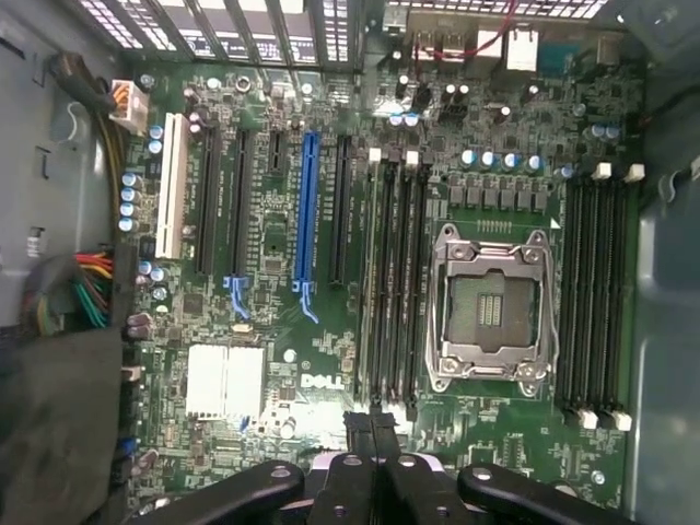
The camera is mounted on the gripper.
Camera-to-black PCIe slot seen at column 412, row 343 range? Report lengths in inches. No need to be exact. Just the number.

10

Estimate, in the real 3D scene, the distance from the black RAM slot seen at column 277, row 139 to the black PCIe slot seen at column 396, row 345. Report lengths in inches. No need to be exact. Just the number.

6

